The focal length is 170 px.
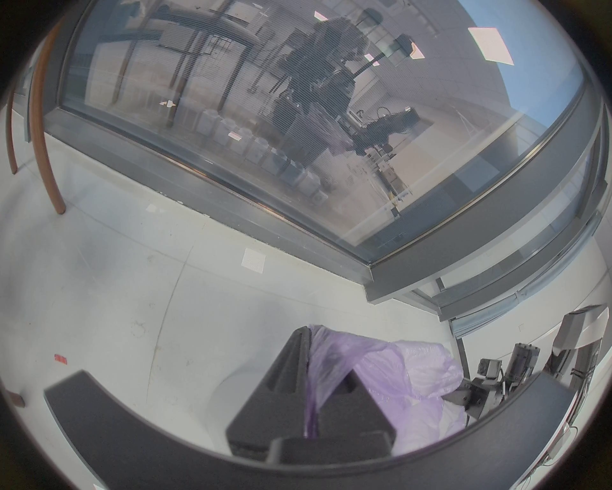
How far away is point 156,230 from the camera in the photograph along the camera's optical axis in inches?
11.26

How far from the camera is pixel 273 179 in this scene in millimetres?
422

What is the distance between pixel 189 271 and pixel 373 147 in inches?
19.63

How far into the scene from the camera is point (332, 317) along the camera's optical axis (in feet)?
1.63

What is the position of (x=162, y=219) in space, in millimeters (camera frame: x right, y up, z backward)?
(-329, 61, -305)

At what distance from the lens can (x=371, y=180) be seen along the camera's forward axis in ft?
1.36

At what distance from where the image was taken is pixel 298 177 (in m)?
0.42

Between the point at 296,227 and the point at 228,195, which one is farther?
the point at 296,227

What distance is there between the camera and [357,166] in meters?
0.39

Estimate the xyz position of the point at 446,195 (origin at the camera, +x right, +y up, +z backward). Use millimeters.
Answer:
(453, 162, -420)

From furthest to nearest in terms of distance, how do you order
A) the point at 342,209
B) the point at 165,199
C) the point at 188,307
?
the point at 342,209, the point at 165,199, the point at 188,307

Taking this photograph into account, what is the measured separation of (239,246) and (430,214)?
620 mm

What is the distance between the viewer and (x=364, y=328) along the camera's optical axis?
22.15 inches

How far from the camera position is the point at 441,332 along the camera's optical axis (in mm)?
1274

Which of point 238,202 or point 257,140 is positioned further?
point 238,202

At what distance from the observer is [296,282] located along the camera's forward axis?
1.575 ft

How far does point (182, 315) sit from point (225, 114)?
422mm

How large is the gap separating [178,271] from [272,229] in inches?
10.05

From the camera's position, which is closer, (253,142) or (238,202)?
(253,142)

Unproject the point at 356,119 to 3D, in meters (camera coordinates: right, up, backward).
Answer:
(0.110, 0.272, -0.297)

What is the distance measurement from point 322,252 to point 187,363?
0.46 meters

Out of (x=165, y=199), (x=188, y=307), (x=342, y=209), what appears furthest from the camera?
(x=342, y=209)

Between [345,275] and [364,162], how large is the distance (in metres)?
0.41
